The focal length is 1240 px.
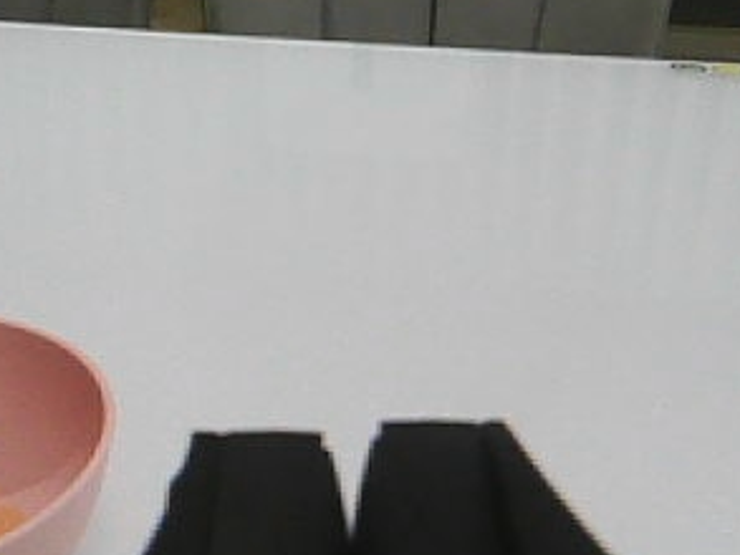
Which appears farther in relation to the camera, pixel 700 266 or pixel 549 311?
pixel 700 266

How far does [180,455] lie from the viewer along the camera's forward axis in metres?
0.446

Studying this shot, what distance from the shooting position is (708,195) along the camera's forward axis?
0.682m

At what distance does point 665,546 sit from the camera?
1.379 ft

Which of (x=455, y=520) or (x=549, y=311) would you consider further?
(x=549, y=311)

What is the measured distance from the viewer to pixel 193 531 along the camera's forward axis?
0.331 ft

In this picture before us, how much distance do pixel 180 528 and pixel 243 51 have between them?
792mm

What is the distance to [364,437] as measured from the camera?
46.5cm

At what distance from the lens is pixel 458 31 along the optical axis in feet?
4.266

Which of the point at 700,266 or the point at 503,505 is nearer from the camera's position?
the point at 503,505

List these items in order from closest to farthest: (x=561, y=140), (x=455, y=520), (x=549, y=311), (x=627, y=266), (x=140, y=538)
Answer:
(x=455, y=520) < (x=140, y=538) < (x=549, y=311) < (x=627, y=266) < (x=561, y=140)

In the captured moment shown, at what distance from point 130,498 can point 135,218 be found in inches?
8.84

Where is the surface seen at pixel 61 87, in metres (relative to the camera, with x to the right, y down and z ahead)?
(-0.198, -0.122, 0.786)

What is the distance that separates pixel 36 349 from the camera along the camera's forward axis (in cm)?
40.1

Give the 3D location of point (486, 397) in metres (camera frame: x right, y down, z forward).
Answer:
(0.045, 0.046, 0.492)

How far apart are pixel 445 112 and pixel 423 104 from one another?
1.9 cm

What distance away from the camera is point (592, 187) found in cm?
68.4

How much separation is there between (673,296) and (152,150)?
0.300m

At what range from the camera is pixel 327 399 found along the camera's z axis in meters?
0.483

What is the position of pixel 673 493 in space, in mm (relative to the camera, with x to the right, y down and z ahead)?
(105, 74, 446)

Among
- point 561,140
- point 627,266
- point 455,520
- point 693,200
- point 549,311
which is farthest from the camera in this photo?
point 561,140

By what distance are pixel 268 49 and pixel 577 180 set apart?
0.940 ft

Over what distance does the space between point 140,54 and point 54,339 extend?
49.2cm
